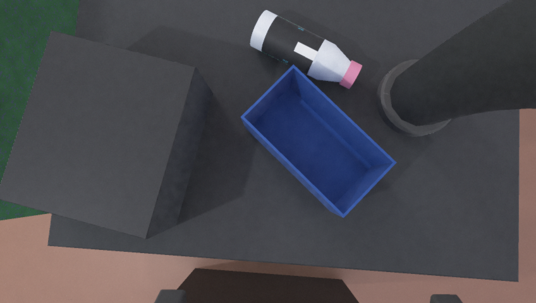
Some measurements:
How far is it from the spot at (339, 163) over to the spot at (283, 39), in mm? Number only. 156
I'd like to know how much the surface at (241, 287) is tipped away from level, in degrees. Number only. 90
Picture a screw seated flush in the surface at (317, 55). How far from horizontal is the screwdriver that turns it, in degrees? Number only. 74
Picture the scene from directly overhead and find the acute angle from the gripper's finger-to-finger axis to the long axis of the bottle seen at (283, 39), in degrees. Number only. 27
